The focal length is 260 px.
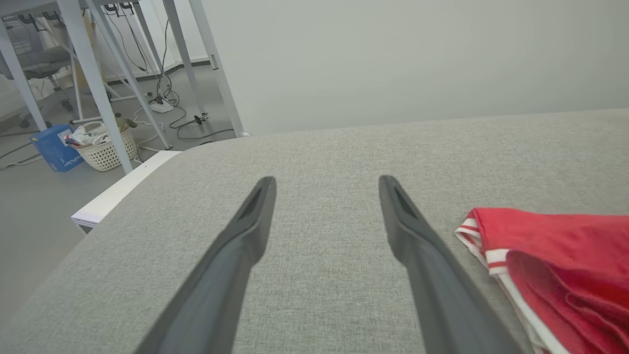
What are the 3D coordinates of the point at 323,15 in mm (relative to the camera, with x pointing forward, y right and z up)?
(521, 18, 334)

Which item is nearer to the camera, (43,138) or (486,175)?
(486,175)

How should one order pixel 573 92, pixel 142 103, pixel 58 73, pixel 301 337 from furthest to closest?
pixel 58 73 → pixel 142 103 → pixel 573 92 → pixel 301 337

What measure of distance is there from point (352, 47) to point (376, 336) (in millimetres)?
543

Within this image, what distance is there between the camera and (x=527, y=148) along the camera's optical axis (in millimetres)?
293

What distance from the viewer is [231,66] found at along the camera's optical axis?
0.62 metres

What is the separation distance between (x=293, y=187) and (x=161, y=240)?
0.15m

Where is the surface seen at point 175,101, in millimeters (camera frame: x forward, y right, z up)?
(1925, -1048, 569)

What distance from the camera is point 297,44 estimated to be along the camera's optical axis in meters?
0.56

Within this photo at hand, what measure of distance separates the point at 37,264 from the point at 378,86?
121.3 centimetres

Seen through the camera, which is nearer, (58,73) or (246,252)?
(246,252)

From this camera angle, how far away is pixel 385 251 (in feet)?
0.71

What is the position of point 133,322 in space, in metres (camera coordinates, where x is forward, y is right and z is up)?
(0.205, -0.144, -0.116)

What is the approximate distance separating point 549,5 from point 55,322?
2.733ft

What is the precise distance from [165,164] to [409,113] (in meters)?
0.54

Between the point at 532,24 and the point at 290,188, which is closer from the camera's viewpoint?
the point at 290,188

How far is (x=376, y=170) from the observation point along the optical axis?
30.1cm

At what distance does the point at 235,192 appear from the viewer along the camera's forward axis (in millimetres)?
316

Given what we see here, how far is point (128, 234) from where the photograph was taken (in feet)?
0.97

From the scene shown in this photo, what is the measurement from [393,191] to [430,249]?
0.03m

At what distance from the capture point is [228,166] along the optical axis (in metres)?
0.37

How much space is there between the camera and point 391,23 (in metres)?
0.51

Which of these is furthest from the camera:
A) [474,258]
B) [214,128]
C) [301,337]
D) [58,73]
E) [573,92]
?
[58,73]
